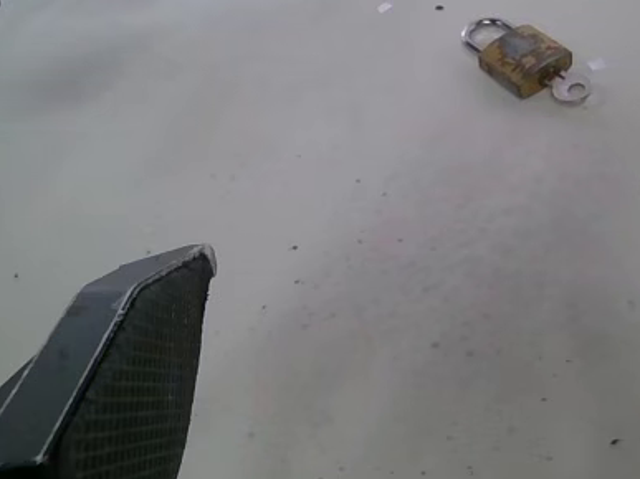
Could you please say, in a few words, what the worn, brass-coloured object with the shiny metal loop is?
A padlock
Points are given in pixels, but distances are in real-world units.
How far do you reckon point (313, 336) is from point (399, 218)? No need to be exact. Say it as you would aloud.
Five centimetres.
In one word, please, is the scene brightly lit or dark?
Bright
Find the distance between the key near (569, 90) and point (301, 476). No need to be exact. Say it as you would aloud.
Fifteen centimetres.
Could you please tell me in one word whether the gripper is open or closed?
Open
